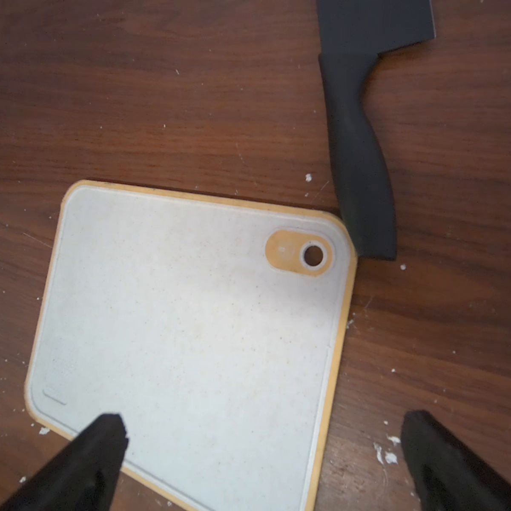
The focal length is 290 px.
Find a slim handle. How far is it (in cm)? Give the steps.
Pixel: (357, 158)
Endpoints: (348, 54), (369, 257)
Span in pixels = sqrt((369 - 348)^2 + (257 - 54)^2) = 204 px
Real span: about 12.4 cm
Depth = focal length * real span / span in pixels = 290 * 12.4 / 204 = 17.6 cm
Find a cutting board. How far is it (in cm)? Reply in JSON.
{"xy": [192, 323], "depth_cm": 20.6}
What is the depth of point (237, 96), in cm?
21.5
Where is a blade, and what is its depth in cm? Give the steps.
Pixel: (362, 27)
Endpoints: (320, 27), (434, 27)
Span in pixels = 434 - 320 = 114 px
Real span: about 6.9 cm
Depth = focal length * real span / span in pixels = 290 * 6.9 / 114 = 17.6 cm
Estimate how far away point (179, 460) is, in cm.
19.9
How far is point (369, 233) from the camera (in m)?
0.166
